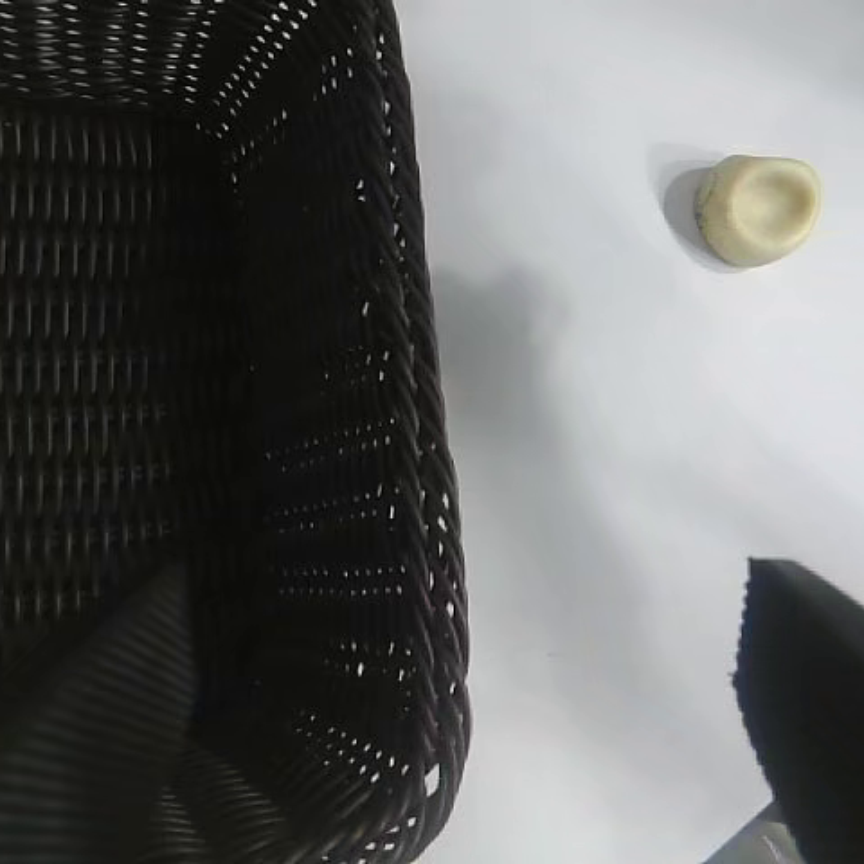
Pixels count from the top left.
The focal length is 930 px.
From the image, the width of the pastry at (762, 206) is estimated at 65 mm.
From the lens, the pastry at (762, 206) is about 499 mm away.
